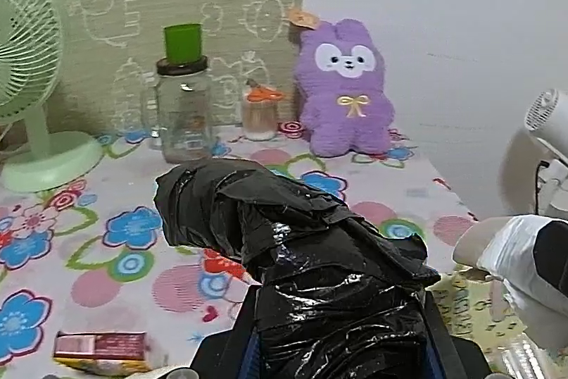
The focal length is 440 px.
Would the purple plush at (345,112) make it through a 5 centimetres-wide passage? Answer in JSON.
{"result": false}
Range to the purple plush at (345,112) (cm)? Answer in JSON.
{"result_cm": 60}
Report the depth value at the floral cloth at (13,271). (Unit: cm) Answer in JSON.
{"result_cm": 36}
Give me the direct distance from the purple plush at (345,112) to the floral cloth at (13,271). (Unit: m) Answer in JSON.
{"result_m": 0.47}
